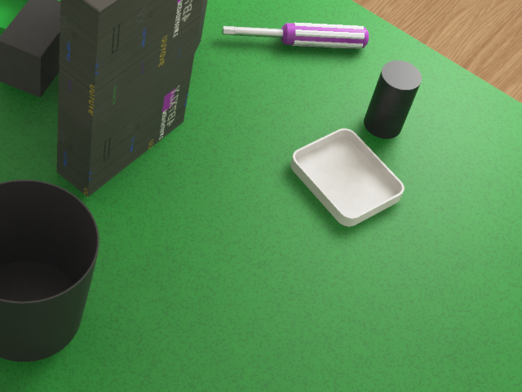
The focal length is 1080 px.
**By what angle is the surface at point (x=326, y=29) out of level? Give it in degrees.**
9

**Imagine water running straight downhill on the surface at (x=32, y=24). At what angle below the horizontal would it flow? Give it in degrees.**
0

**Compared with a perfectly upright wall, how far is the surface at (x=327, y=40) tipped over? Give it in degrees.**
21

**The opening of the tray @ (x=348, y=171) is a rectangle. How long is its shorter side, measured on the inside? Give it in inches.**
2

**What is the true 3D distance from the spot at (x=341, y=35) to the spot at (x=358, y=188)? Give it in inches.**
6

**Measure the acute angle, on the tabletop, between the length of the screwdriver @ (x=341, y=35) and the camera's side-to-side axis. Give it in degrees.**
5

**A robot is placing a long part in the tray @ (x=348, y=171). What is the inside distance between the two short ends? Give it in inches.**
3

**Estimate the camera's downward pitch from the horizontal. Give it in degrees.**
51

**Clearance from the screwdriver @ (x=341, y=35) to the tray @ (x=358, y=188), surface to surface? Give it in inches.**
4

